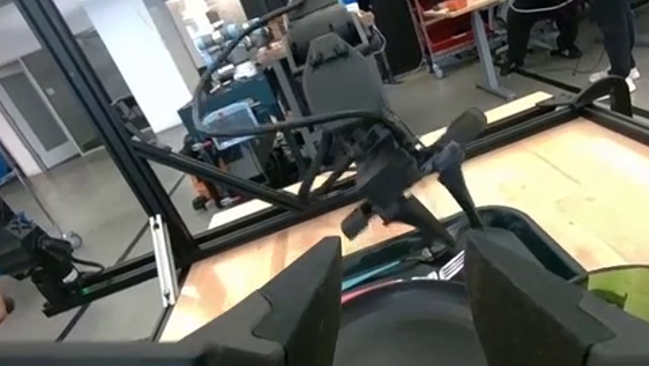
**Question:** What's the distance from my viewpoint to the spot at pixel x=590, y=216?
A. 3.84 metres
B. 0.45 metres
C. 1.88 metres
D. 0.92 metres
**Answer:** B. 0.45 metres

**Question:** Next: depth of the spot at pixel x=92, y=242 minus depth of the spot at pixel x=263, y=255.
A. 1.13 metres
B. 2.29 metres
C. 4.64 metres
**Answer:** B. 2.29 metres

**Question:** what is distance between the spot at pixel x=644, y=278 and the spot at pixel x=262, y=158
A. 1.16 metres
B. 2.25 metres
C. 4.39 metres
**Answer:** B. 2.25 metres

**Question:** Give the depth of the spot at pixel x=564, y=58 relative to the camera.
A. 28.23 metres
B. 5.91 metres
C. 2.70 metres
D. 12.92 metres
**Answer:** C. 2.70 metres

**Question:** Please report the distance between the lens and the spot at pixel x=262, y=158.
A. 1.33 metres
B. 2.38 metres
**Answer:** B. 2.38 metres

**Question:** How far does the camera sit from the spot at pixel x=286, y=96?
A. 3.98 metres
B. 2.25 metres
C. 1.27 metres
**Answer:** B. 2.25 metres

